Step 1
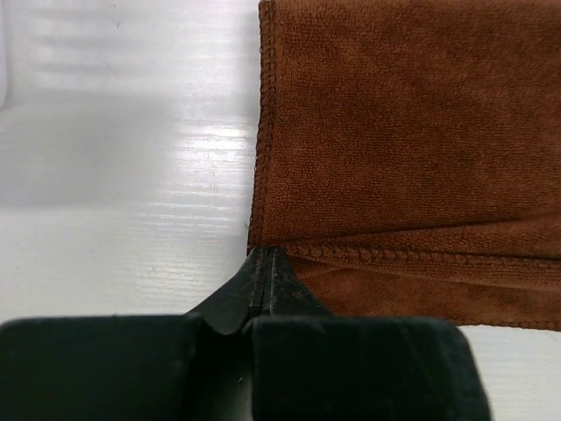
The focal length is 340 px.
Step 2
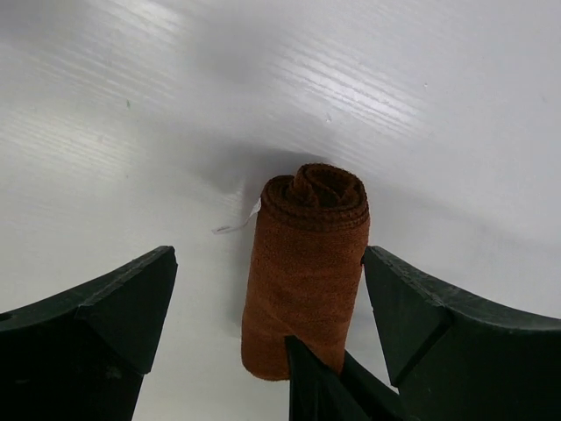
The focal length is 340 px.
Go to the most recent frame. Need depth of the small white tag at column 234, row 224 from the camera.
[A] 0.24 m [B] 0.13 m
A
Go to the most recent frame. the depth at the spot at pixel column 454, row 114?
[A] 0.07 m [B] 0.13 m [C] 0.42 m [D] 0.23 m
D
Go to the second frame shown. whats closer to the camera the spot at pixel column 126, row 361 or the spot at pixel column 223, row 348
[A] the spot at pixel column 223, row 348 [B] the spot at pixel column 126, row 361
B
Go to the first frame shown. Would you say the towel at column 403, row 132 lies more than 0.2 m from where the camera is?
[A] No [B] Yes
A
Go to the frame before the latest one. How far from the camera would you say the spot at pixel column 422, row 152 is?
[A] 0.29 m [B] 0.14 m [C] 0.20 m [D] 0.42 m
B
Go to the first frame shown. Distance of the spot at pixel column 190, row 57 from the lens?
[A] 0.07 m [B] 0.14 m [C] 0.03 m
B
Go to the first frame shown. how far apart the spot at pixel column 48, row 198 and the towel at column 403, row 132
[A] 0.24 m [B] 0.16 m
B
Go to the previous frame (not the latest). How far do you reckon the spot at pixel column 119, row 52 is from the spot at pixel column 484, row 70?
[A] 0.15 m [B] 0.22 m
A
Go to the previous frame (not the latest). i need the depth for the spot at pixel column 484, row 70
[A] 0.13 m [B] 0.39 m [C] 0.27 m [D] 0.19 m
A
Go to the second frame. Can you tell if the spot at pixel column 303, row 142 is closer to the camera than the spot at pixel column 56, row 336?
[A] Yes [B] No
B
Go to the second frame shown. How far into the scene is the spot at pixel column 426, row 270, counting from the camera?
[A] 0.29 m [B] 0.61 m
A
